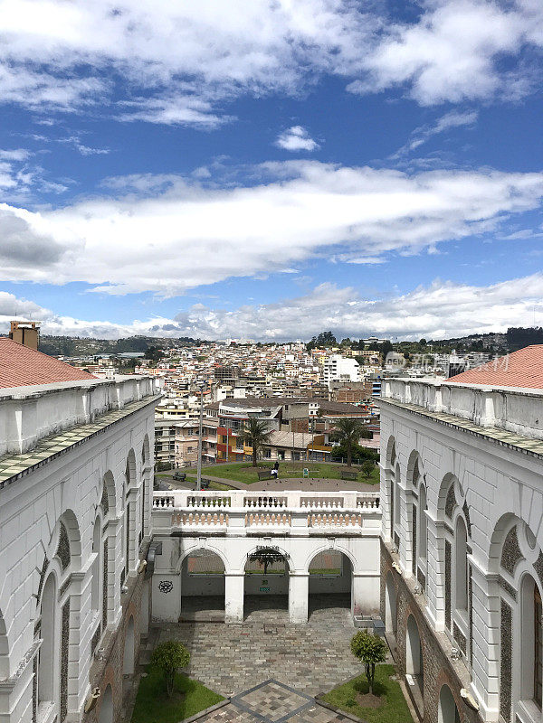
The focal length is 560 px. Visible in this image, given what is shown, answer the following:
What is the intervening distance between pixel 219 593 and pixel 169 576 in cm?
350

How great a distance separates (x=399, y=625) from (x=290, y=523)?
5577 mm

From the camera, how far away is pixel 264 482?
42906 mm

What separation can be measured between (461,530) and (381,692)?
775 centimetres

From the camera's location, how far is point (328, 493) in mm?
22297

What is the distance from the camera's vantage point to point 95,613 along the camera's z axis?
11.4 metres

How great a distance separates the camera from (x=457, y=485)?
38.2ft

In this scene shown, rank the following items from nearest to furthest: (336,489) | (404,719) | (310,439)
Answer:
(404,719)
(336,489)
(310,439)

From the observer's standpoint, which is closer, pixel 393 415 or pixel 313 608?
pixel 393 415

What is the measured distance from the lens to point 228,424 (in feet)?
228

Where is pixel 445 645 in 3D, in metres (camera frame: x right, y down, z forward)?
(3.82, 6.24, 12.20)

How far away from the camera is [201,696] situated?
53.8 ft

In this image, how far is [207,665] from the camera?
18.2 metres

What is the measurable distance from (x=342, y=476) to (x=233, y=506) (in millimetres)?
24442

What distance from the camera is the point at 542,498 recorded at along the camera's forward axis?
738cm

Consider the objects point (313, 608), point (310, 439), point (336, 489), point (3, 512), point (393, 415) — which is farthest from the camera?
point (310, 439)

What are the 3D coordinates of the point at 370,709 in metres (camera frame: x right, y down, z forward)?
(2.79, 9.84, 15.69)

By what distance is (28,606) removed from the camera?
689 centimetres

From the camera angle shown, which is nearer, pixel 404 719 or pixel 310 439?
pixel 404 719

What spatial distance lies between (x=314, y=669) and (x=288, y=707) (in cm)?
237

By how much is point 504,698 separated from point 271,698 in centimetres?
912

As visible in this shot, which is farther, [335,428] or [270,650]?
[335,428]

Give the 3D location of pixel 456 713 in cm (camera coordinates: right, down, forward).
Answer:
(428, 815, 1286)
